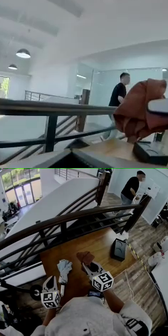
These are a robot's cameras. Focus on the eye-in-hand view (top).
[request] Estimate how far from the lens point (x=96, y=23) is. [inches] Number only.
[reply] 109.4
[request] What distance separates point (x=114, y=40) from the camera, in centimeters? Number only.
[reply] 232.0
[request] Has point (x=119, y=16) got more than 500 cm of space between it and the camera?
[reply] no
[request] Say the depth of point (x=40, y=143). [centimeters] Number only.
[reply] 56.5
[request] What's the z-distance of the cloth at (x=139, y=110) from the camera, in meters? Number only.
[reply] 0.222
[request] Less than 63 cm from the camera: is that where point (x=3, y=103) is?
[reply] yes
